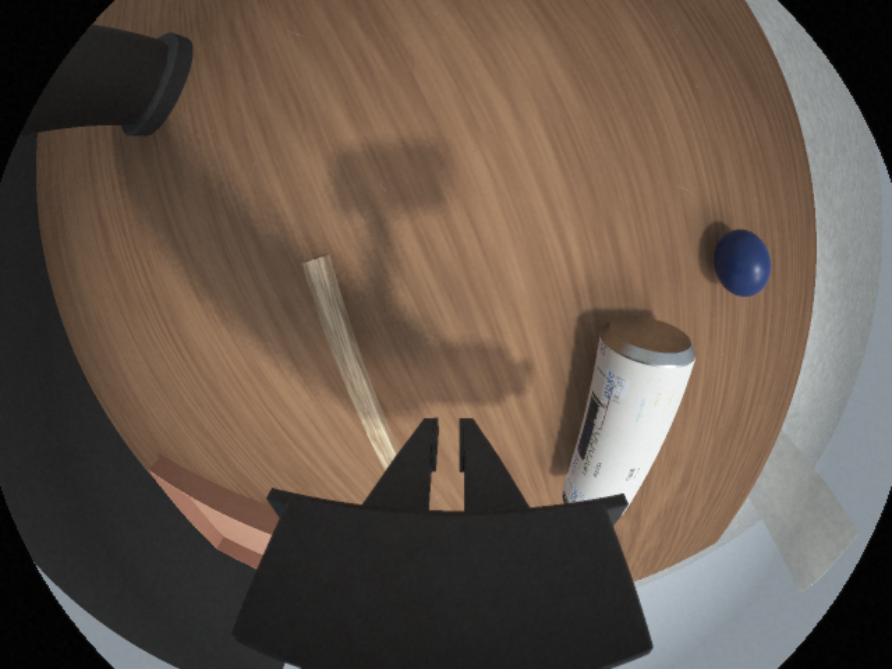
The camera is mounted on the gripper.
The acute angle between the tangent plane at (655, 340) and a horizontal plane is 90 deg.
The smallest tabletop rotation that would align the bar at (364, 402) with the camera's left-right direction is 78 deg.
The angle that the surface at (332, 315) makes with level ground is 1 deg.
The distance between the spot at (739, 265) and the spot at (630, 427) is 0.107 m.
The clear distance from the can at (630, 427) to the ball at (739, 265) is 0.044 m.
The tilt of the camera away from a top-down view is 24 deg.
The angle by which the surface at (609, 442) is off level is 47 deg.
